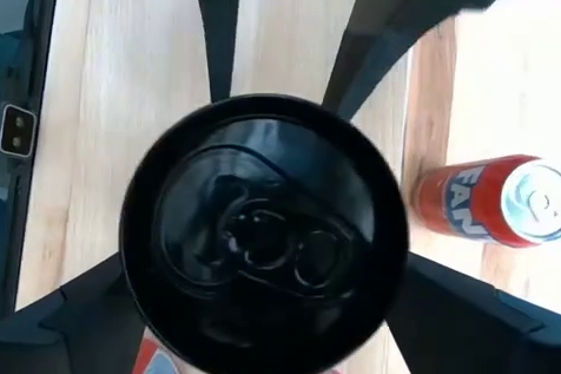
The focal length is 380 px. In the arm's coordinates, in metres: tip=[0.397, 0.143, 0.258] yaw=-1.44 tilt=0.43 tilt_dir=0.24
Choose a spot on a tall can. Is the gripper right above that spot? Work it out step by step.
Tall can: at (505, 201)
Going straight down, the gripper lands at: (260, 227)
Gap right in the image ≈ 0.159 m
Gap up in the image ≈ 0.021 m
Image right, in the arm's axes = (cos(yaw), sin(yaw)) = (cos(-1.44), sin(-1.44)) = (0.130, -0.991)
Image up, in the arm's axes = (-sin(yaw), cos(yaw)) = (0.991, 0.130)
Move = gap right × image right + gap up × image up = 0.159 × (0.130, -0.991) + 0.021 × (0.991, 0.130) = (0.041, -0.155) m
Goal = tip + move = (0.397, 0.143) + (0.041, -0.155) = (0.438, -0.012) m
Distance to move = √(0.041² + (-0.155)²) = 0.160 m
Lined up (within 0.02 m)? 0.160 ≥ 0.02, so no
